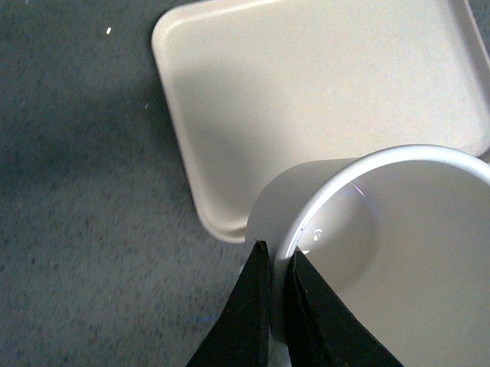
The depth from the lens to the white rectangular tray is 11.2 in.
